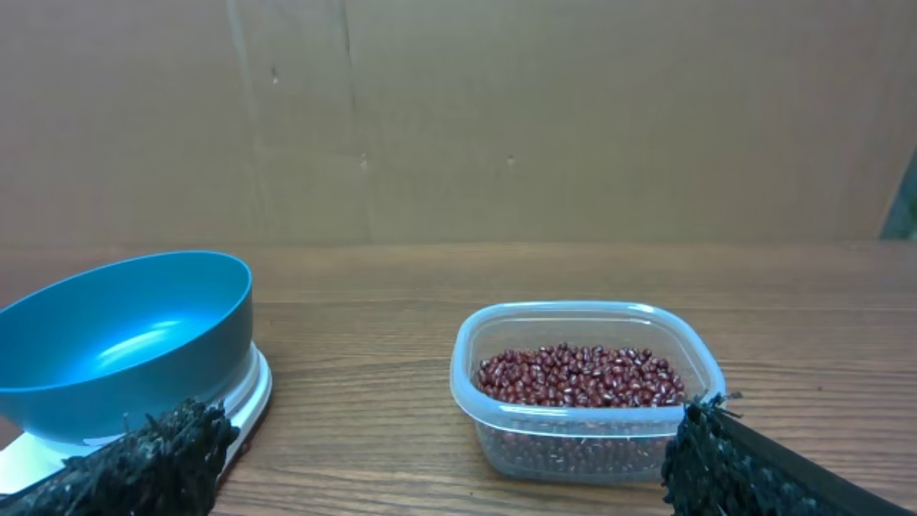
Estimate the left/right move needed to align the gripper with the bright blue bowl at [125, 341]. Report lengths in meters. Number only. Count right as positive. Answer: -0.267
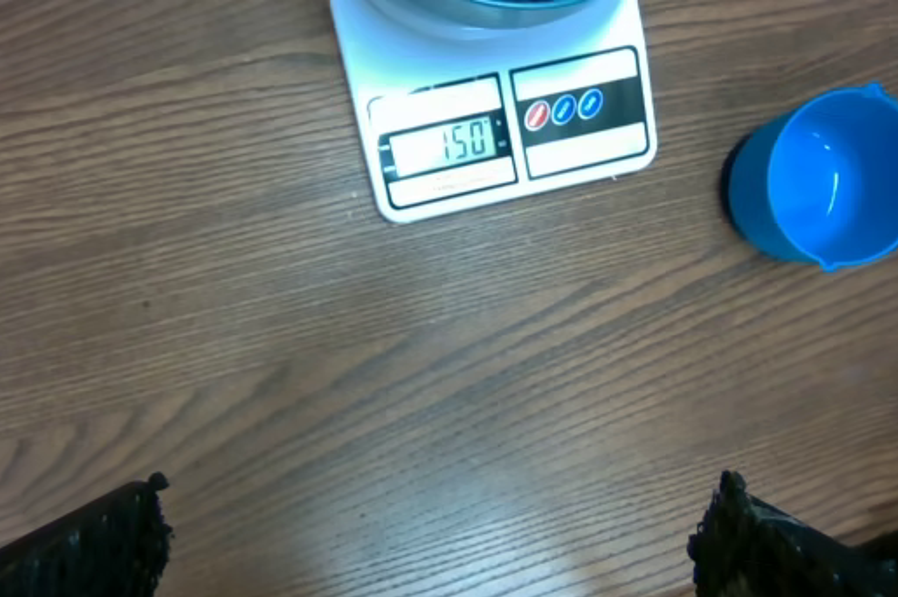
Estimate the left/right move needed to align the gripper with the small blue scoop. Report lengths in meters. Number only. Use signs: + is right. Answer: +0.228
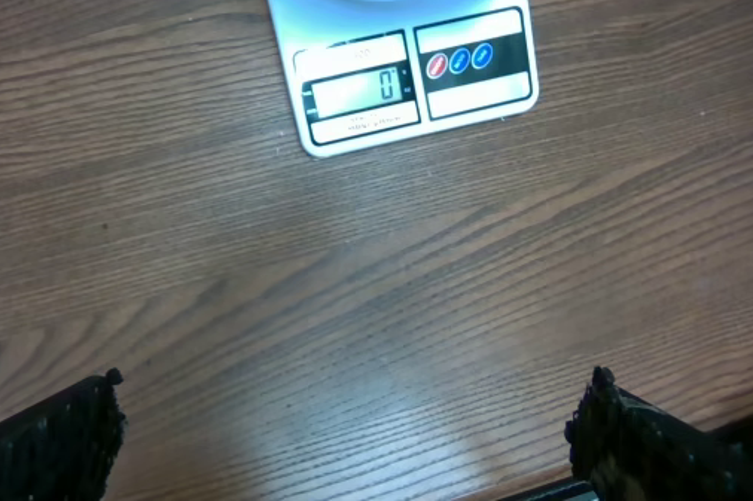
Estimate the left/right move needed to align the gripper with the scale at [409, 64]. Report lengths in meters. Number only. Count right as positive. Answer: +0.032
